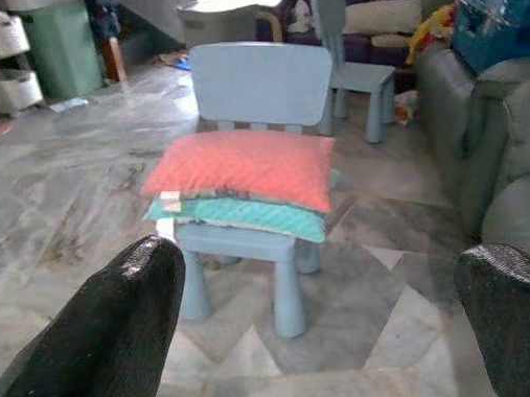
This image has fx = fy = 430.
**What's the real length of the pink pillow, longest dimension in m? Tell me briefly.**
Around 0.414 m long.

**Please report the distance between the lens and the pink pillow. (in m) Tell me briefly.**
0.963 m or so.

